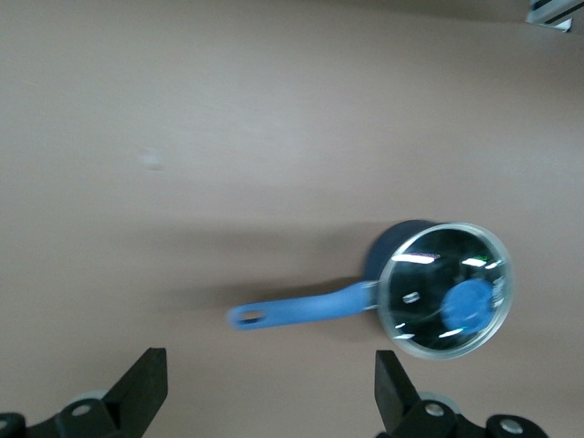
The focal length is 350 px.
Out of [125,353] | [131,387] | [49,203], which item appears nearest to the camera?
[131,387]

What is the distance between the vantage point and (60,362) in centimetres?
46.3

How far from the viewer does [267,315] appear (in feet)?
1.278

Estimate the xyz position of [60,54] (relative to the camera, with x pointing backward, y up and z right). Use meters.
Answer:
(-0.420, 0.202, -0.281)

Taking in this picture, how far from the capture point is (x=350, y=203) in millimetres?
491

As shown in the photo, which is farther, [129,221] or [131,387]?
[129,221]

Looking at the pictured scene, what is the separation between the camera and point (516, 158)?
51.8 centimetres

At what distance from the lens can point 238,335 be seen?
1.613ft

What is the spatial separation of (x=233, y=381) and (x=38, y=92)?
448mm

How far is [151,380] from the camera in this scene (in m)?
0.134

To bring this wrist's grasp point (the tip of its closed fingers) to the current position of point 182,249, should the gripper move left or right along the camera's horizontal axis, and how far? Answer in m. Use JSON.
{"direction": "left", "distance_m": 0.138}

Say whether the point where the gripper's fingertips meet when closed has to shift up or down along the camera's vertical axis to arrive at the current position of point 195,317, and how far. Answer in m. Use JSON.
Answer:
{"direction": "down", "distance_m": 0.066}

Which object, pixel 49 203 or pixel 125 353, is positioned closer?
pixel 49 203

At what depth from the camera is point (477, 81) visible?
495 millimetres

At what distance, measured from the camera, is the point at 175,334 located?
480 mm

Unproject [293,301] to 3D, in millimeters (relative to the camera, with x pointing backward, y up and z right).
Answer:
(-399, -89, -2)

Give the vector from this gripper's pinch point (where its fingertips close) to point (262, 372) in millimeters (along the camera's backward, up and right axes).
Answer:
(-338, -151, -36)

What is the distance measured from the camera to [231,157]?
462mm

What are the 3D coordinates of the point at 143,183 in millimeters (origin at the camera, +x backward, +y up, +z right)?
(-451, 50, -193)

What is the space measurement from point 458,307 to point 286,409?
291mm

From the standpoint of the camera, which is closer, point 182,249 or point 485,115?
point 182,249

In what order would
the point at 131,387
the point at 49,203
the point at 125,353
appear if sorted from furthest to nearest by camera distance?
the point at 125,353 > the point at 49,203 > the point at 131,387

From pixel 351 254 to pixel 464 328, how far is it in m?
0.170

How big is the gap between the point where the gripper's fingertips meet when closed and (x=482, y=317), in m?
0.319

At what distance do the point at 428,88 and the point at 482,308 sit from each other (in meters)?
0.298

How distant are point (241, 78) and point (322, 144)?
134 millimetres

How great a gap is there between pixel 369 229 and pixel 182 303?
0.275 meters
